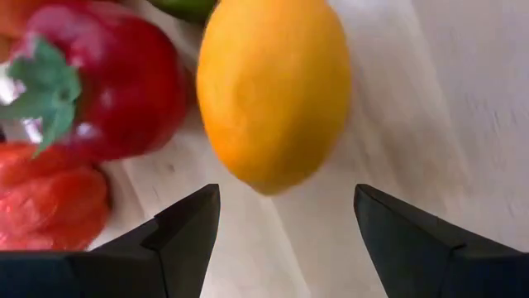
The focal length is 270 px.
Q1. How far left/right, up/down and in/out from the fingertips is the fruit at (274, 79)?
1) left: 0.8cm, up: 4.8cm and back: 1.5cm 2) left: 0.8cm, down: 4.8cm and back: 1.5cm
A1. 1) left: 0.8cm, up: 4.8cm and back: 1.5cm

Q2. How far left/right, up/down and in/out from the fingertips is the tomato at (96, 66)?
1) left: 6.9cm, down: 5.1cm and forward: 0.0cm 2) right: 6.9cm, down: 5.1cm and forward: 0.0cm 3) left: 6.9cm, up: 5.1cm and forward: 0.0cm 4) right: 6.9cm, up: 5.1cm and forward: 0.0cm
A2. 3) left: 6.9cm, up: 5.1cm and forward: 0.0cm

